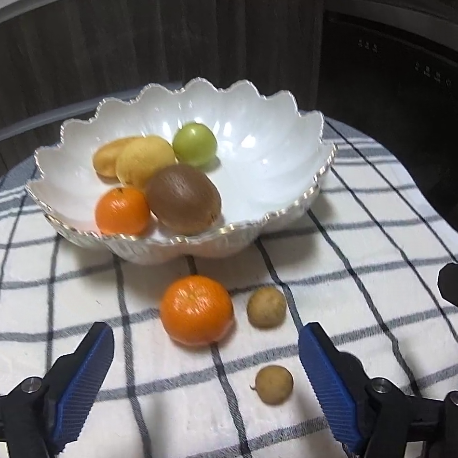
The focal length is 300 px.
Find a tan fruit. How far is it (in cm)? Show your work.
Pixel: (149, 154)
Endpoints: (119, 180), (166, 140)
Span in the image = √((166 − 119)² + (180 − 140)²) = 62 px
True span ≈ 5.7 cm
Distance = focal length × true span / span in the image = 300 × 5.7 / 62 = 27.6 cm
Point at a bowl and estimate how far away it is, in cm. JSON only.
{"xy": [272, 160], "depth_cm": 30.2}
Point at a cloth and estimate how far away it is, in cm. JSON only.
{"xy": [181, 456], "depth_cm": 13.7}
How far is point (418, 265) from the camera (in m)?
0.214
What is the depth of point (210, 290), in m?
0.177
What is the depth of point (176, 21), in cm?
58.7
